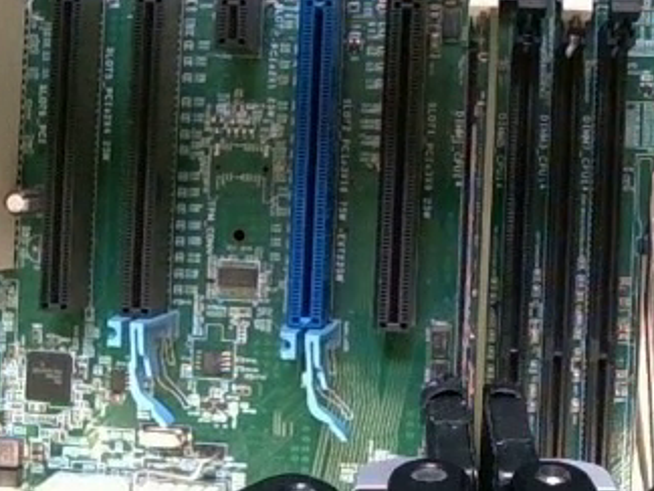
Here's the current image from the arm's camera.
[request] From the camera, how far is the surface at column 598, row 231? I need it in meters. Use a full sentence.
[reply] In this image, the depth of the surface at column 598, row 231 is roughly 0.182 m.
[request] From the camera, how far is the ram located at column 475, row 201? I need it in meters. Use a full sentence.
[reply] In this image, the depth of the ram located at column 475, row 201 is roughly 0.187 m.
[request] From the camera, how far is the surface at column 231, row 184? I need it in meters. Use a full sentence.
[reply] In this image, the depth of the surface at column 231, row 184 is roughly 0.199 m.
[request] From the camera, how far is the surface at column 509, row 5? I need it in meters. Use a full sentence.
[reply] In this image, the depth of the surface at column 509, row 5 is roughly 0.178 m.
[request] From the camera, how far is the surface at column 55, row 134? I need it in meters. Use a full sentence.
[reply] In this image, the depth of the surface at column 55, row 134 is roughly 0.197 m.
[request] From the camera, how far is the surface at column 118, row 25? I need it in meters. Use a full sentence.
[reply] In this image, the depth of the surface at column 118, row 25 is roughly 0.202 m.
